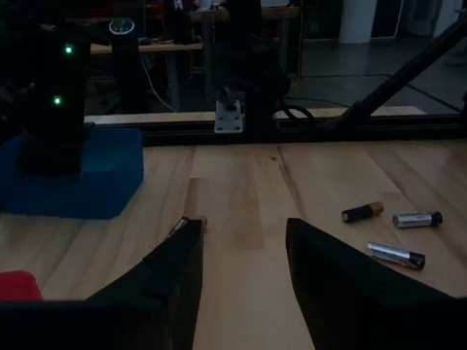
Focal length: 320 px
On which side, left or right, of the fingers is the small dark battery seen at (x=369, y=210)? right
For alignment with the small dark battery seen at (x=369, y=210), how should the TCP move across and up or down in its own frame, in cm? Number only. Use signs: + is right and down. 16.2, 10.1
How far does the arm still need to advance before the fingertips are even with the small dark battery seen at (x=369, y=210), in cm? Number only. 22.8
